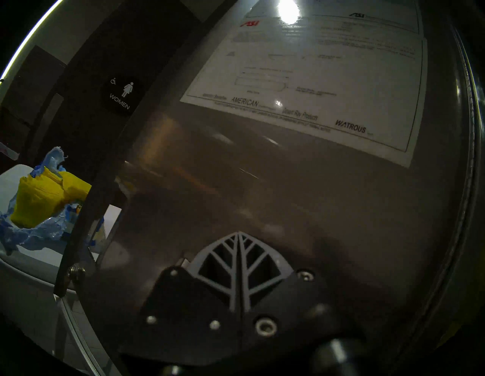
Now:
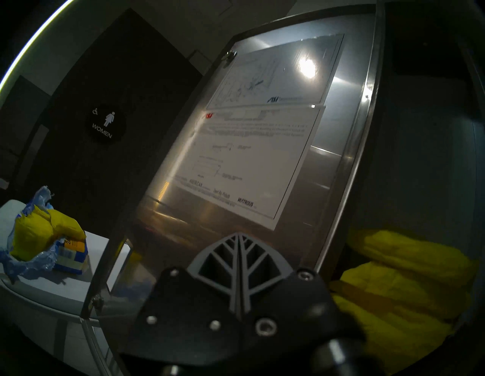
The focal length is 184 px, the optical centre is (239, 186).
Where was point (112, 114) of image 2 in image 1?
[131, 84]
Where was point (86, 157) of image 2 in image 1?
[103, 129]
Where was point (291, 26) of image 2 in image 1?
out of view
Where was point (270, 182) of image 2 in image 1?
[387, 105]
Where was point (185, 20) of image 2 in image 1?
out of view
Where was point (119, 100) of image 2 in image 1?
[137, 71]
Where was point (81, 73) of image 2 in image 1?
[99, 42]
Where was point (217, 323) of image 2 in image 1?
on the gripper
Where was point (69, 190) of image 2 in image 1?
[85, 162]
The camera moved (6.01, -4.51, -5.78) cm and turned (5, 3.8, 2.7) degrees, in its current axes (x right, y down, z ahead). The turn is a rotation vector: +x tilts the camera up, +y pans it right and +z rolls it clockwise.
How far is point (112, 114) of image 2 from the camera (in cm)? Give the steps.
Match in image 1: (131, 84)
Lens distortion: too large to triangulate
Estimated depth ≈ 127.1 cm
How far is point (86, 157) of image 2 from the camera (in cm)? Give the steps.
Match in image 1: (103, 129)
Lens distortion: too large to triangulate
Estimated depth ≈ 121.4 cm
